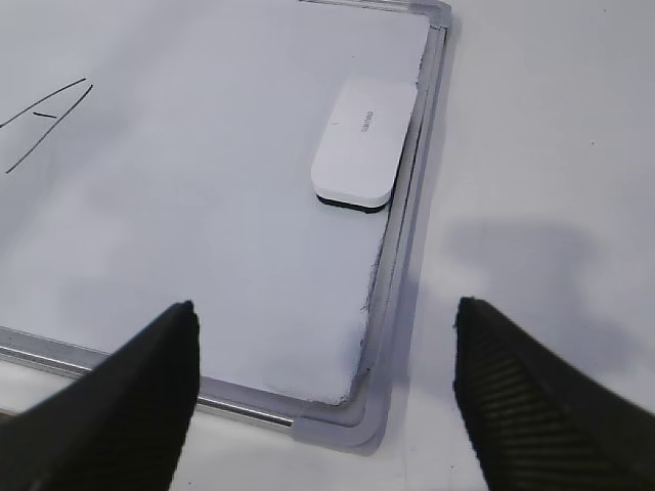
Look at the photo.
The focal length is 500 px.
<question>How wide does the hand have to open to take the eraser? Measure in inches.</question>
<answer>approximately 2.4 inches</answer>
